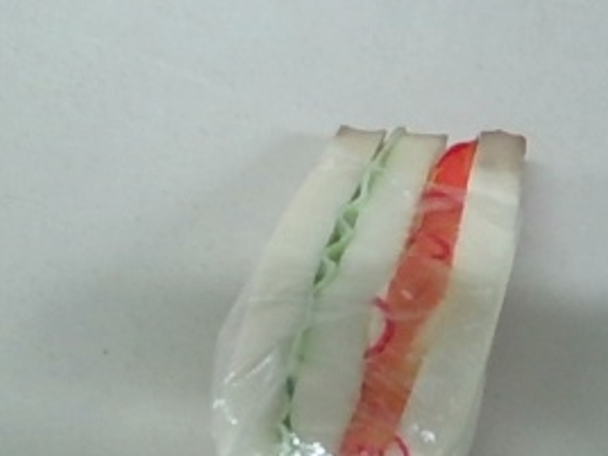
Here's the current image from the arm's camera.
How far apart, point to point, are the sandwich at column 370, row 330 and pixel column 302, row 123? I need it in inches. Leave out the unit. 3.3
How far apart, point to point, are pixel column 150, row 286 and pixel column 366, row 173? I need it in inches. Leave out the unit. 2.9
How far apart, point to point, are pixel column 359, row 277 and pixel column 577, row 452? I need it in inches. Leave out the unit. 4.1
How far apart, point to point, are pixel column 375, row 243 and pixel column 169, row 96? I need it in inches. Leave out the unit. 3.3
